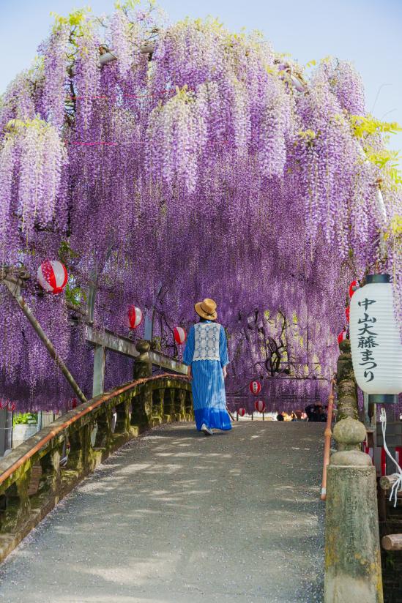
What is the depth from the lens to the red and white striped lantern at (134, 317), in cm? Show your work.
Edge pixels: (134, 306), (134, 329)
Physical size parallel to the image plane ≈ 35.9 cm
Size in pixels = 329 - 306 = 23 px
Focal length ≈ 680 px
Depth = focal length * physical size / size in pixels = 680 * 35.9 / 23 = 1061.4 cm
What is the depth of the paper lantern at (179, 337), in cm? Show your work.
Edge pixels: (179, 326), (179, 345)
Physical size parallel to the image plane ≈ 36.3 cm
Size in pixels = 345 - 326 = 19 px
Depth = focal length * physical size / size in pixels = 680 * 36.3 / 19 = 1299.2 cm
